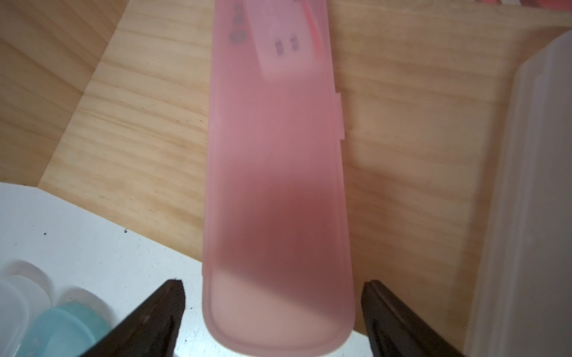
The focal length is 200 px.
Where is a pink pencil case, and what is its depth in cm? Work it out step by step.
Pixel: (272, 155)
Edge pixels: (206, 178), (343, 178)
Span in pixels = 343 - 206 = 137 px
Physical span ≈ 8.0 cm
Distance = focal length * physical span / span in pixels = 200 * 8.0 / 137 = 11.7 cm
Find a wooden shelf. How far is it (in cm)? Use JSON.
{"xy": [123, 123], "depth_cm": 14.9}
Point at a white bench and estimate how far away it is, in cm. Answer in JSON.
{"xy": [77, 231], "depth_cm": 21.3}
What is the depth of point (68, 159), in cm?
15.0
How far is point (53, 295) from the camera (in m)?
0.20
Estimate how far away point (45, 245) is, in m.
0.21
